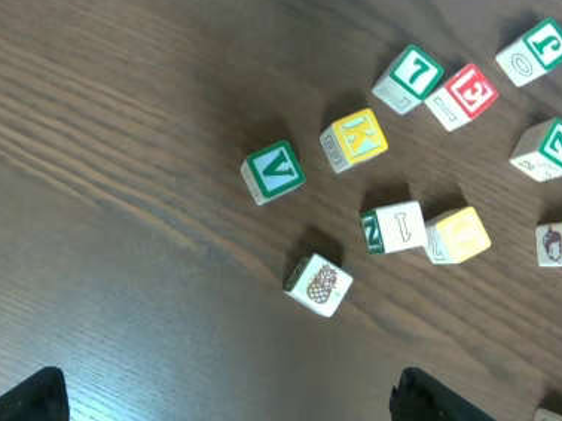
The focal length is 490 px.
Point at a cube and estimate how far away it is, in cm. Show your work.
Position in the image: (317, 286)
Opposite edges: (296, 270), (341, 300)
Size in pixels = √((341 - 296)² + (300 - 270)²) = 54 px
Physical size ≈ 3.4 cm
Distance from the camera = focal length × physical size / size in pixels = 490 × 3.4 / 54 = 30.9 cm
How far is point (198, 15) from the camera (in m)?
0.345
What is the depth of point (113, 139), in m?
0.331
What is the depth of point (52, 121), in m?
0.328
